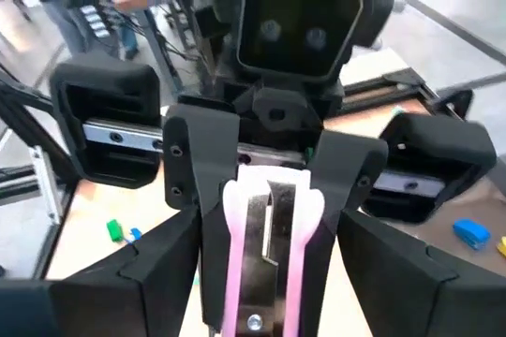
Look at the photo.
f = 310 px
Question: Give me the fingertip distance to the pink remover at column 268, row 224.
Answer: ~0.8 inches.

